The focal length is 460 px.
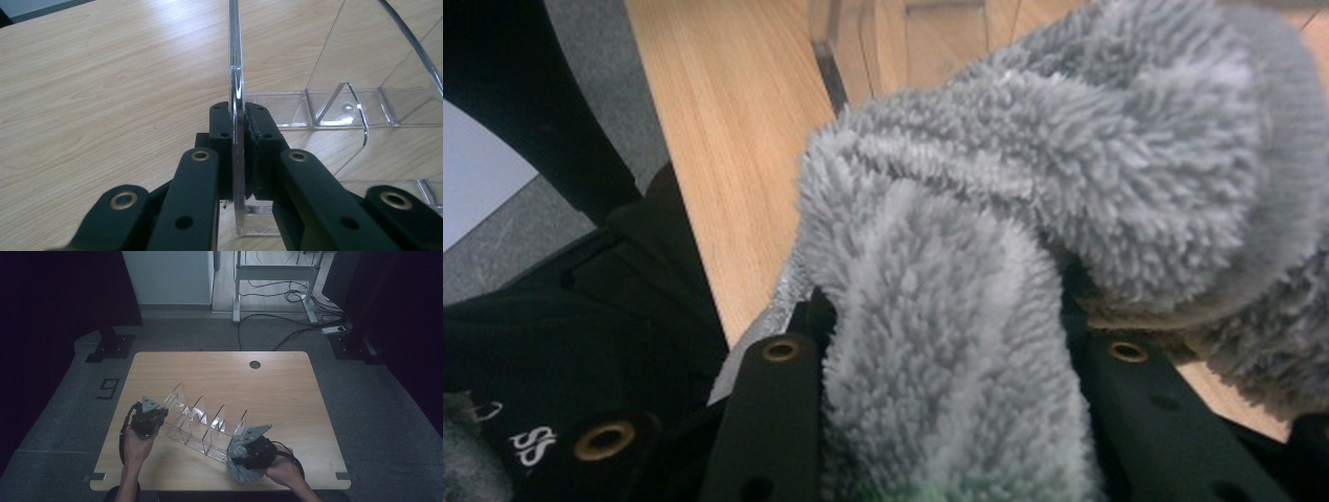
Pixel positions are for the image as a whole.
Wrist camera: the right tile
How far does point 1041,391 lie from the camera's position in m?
0.064

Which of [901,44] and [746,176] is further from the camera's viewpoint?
[901,44]

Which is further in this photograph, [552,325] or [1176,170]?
[552,325]

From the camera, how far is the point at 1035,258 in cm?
7.3

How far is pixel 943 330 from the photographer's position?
6.8 centimetres

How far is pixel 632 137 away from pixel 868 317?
1.164 meters

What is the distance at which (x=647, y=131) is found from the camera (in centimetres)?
104.6

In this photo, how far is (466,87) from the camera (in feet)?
1.002

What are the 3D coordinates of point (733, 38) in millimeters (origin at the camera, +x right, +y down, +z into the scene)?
(-86, -120, 257)

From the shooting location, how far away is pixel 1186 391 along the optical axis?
6.3 cm

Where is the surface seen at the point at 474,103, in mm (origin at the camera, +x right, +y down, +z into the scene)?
(-290, -104, 319)

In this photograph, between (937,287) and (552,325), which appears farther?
(552,325)

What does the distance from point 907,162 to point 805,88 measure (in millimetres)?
177

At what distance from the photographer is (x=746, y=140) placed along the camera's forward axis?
22.7cm

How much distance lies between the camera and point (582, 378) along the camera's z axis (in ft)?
0.781

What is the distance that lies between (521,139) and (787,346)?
405 millimetres

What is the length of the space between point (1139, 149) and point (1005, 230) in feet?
0.076
